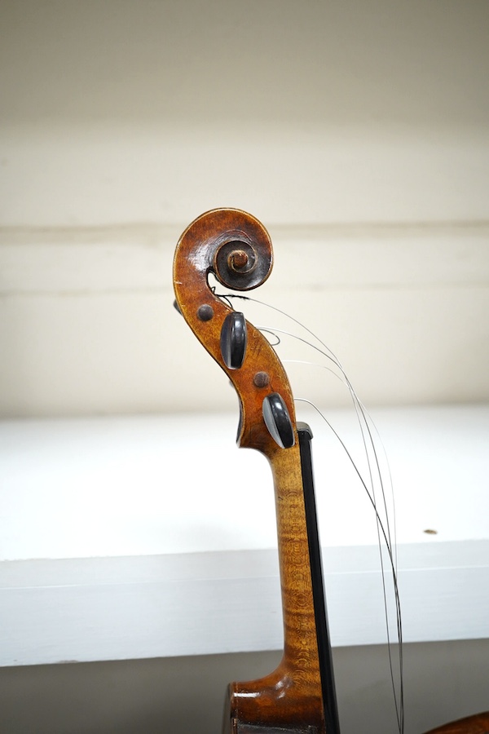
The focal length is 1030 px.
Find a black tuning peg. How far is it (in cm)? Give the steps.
Position in the image: (233, 339)
Opposite edges: (232, 369), (235, 311)
Apparent size = √((235 − 232)² + (369 − 311)²) = 58 px
True size ≈ 2.6 cm
Distance = focal length × true size ÷ apparent size = 1030 × 2.6 ÷ 58 = 46.2 cm
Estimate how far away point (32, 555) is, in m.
0.541
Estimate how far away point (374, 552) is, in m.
0.555
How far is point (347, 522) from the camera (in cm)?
58.7
